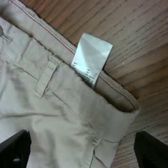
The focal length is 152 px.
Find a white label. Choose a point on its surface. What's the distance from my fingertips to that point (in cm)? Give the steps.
Where the fingertips would meet: pixel (81, 138), depth: about 9.5 cm
White label: pixel (93, 58), depth: about 16.8 cm
Forward = object depth - fingertip depth = 16.8 - 9.5 = 7.3 cm
Right of the fingertips: about 1.2 cm
Down from the fingertips: about -6.2 cm
Straight-line distance = sqrt(forward^2 + right^2 + down^2) = sqrt(7.3^2 + 1.2^2 + (-6.2)^2) = 9.7 cm
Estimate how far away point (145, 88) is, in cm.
15.7
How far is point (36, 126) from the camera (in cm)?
20.3
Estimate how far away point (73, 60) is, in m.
0.176
